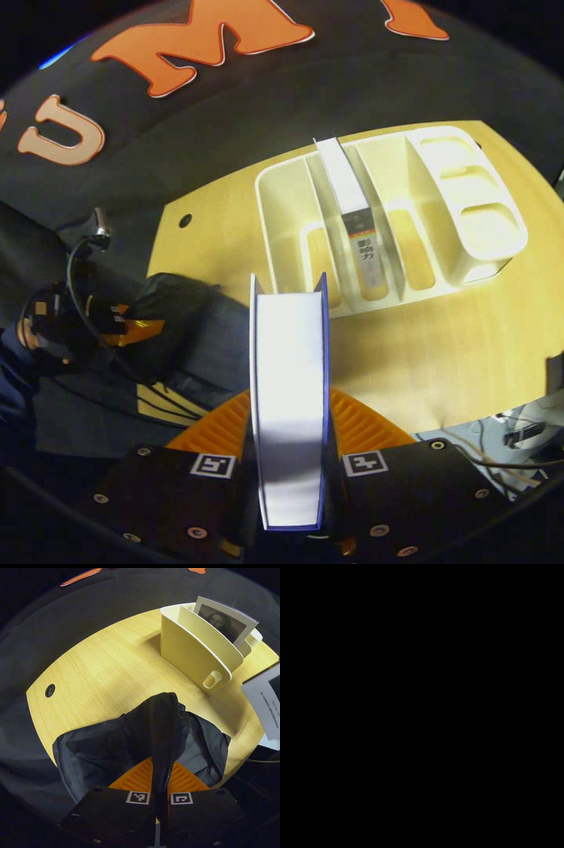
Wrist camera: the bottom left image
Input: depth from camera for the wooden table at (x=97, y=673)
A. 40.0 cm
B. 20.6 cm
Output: A
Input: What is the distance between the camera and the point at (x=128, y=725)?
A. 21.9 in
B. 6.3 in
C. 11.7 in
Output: C
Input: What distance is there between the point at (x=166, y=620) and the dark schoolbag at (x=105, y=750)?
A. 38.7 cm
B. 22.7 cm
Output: A
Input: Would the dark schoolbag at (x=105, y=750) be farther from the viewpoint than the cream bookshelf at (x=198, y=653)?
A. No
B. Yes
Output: B
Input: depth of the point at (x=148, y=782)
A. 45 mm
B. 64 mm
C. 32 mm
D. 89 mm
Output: D
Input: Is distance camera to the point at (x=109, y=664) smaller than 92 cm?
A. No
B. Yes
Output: B
